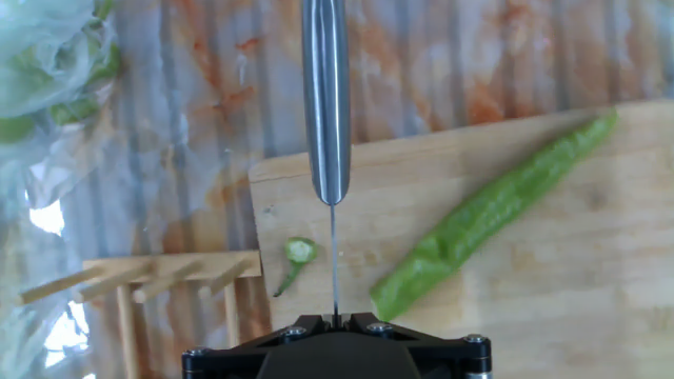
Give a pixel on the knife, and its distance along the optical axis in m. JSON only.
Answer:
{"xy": [328, 100], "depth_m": 0.155}

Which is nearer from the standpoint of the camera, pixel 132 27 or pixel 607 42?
pixel 607 42

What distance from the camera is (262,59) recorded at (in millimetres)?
404

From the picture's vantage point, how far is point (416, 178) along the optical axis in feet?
1.244

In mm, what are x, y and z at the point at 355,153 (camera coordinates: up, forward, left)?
(35, 384, -11)

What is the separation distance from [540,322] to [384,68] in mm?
238

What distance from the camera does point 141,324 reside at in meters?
0.427

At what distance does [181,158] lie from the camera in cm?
41.5

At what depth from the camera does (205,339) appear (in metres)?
0.421

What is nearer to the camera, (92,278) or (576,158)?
(576,158)

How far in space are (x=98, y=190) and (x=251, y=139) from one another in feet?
0.479

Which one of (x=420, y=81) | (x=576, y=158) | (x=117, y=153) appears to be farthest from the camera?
(x=117, y=153)

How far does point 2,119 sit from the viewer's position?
38.1 centimetres

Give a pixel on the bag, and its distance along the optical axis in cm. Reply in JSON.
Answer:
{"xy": [47, 63], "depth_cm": 35.9}

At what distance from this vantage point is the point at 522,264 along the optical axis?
0.374 meters

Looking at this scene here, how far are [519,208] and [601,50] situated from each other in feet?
0.474

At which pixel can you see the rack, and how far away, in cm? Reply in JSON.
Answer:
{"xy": [158, 290], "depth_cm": 33.3}

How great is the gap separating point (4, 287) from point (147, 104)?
0.220 m

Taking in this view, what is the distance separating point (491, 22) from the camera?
38.3cm

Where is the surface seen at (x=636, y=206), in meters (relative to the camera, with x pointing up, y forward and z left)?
(-0.008, 0.363, -0.225)
